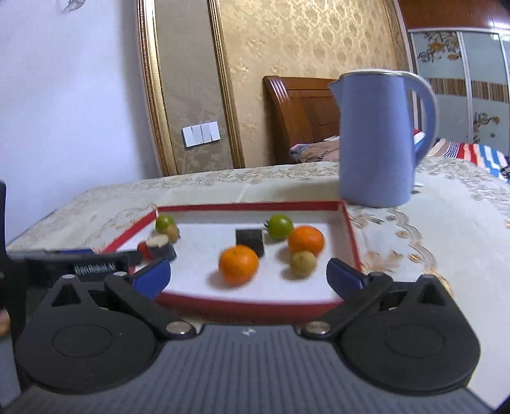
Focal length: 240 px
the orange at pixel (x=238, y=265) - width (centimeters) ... 4
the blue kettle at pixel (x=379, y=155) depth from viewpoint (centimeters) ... 34
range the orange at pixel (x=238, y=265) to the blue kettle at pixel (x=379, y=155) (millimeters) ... 281
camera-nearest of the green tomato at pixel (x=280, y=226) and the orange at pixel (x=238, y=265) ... orange
